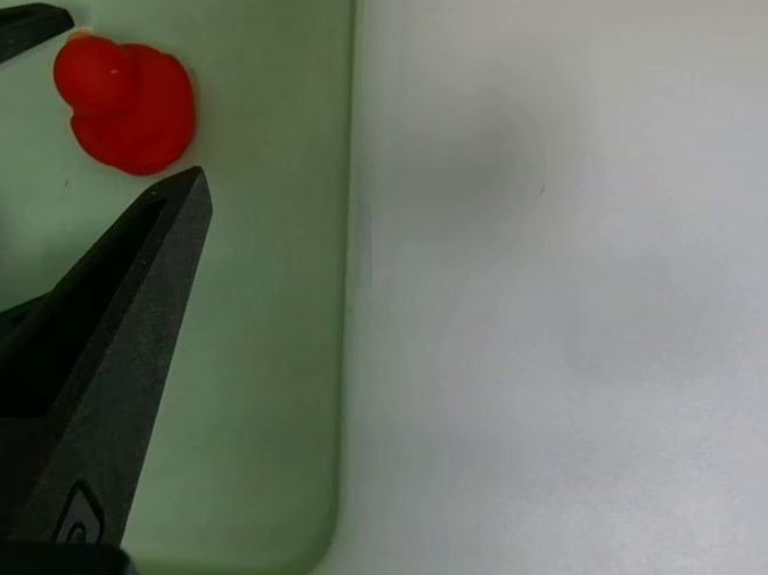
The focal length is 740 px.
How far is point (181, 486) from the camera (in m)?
0.274
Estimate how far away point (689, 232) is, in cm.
26.6
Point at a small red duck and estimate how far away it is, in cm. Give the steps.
Location: (124, 84)
Edge pixels: (109, 166), (136, 44)
Apparent span = sqrt((136 - 109)**2 + (166 - 44)**2) = 125 px
Physical span ~ 4.4 cm
Distance from the camera = focal length * physical span / apparent span = 740 * 4.4 / 125 = 26.0 cm
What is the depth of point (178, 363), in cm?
27.8
